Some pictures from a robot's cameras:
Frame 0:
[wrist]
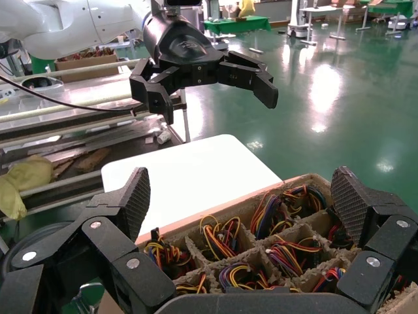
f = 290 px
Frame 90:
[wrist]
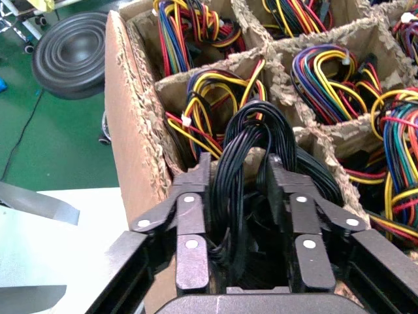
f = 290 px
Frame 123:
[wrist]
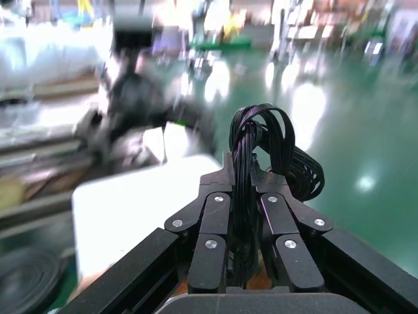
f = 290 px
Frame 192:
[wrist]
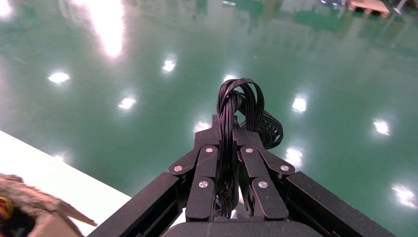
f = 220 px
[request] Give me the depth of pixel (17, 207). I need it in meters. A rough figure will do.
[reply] About 0.24 m from the camera.
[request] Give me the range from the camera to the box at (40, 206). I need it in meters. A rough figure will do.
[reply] 0.24 m, roughly.
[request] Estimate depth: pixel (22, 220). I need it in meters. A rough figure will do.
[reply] 0.24 m, roughly.
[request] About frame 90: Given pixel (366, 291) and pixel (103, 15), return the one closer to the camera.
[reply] That's pixel (366, 291).
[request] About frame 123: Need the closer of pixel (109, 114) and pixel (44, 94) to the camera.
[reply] Going with pixel (109, 114).
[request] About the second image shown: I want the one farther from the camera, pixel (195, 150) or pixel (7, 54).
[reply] I'd go with pixel (7, 54).
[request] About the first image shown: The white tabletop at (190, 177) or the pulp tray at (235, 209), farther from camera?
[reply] Farther: the white tabletop
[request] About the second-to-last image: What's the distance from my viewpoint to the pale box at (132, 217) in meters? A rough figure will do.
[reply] 0.96 m, roughly.
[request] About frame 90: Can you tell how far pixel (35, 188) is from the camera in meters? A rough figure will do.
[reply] 1.45 m, roughly.
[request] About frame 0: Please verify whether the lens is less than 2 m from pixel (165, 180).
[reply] Yes.
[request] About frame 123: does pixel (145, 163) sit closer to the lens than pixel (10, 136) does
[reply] No.
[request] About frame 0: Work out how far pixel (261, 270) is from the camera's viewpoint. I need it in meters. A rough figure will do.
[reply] Estimated at 0.44 m.
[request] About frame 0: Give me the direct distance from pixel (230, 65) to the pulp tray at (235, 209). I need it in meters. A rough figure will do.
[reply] About 0.28 m apart.
